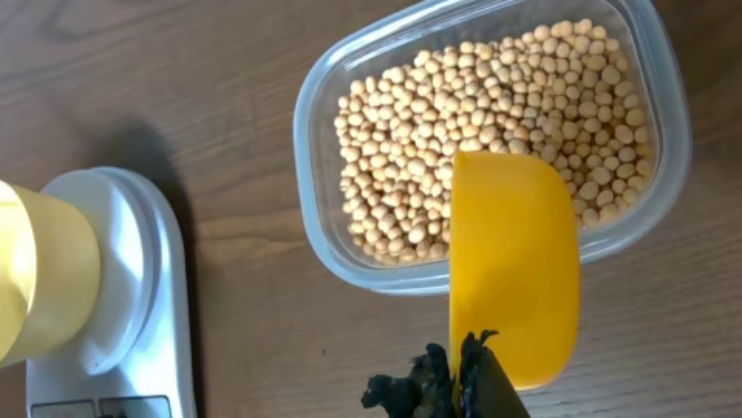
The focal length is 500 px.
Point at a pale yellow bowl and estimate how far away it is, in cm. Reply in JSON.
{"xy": [3, 284], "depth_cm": 34.5}
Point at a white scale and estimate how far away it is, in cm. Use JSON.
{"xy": [116, 373], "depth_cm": 33.0}
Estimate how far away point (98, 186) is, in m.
0.33
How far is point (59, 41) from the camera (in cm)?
43.2
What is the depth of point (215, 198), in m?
0.34
